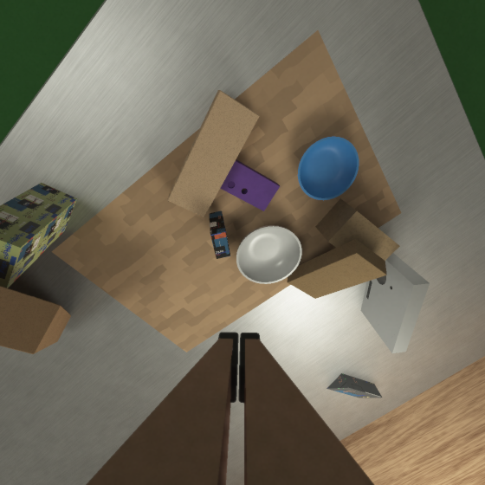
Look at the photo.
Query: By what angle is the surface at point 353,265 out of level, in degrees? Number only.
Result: 31
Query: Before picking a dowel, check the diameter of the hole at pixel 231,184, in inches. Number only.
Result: 0.4
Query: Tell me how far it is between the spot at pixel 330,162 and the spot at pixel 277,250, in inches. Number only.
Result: 6.0
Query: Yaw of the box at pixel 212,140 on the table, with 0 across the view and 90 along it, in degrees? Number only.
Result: 60
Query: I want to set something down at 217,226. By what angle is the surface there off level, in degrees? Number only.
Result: 90
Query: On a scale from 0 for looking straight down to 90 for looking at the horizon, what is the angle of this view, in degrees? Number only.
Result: 29
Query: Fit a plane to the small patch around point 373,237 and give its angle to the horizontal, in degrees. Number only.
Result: 0
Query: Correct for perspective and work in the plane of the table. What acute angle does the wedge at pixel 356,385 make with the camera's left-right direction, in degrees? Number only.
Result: 30
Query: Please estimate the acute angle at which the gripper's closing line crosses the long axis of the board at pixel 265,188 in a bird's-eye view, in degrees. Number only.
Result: 30
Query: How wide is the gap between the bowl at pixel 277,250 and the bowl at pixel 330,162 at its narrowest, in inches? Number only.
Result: 2.2
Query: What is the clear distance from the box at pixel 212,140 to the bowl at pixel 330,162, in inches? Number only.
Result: 3.0
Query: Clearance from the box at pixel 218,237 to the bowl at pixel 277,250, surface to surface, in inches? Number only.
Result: 0.7
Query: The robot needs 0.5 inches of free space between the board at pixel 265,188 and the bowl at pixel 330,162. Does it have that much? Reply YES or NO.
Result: YES
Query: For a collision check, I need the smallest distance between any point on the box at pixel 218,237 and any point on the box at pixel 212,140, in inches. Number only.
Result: 0.5
